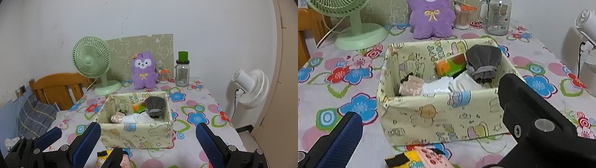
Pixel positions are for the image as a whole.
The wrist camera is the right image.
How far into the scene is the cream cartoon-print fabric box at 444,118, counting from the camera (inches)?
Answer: Estimated at 10.1 in.
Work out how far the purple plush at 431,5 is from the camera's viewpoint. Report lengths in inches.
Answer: About 23.7 in from the camera.
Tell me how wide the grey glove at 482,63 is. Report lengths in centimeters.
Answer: Around 5.3 cm across.
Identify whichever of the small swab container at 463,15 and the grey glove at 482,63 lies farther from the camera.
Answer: I think the small swab container.
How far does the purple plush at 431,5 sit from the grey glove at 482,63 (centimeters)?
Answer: ~34.3 cm
